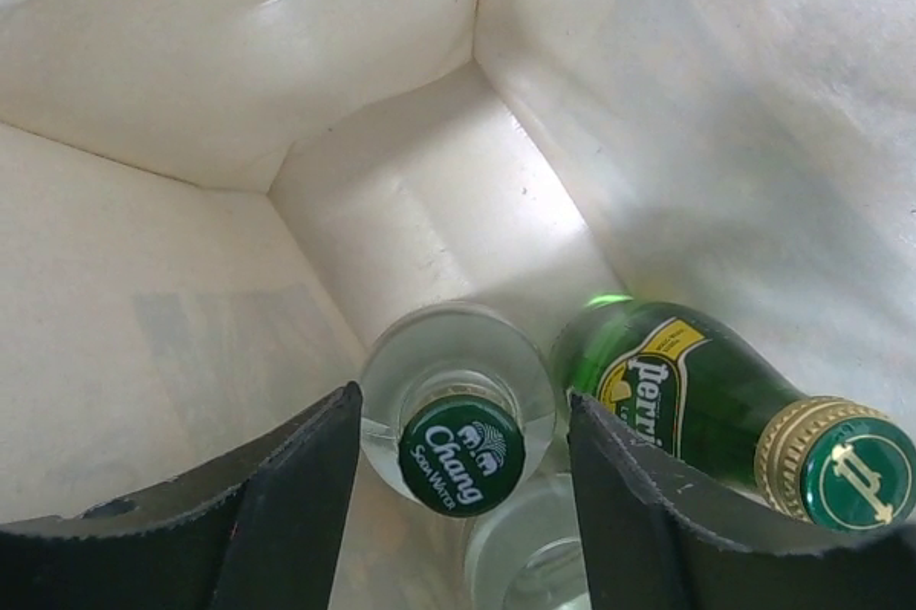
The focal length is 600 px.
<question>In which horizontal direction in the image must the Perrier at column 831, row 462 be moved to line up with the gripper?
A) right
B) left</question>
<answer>B</answer>
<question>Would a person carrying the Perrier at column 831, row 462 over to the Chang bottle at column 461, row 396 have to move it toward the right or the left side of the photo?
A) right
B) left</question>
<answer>B</answer>
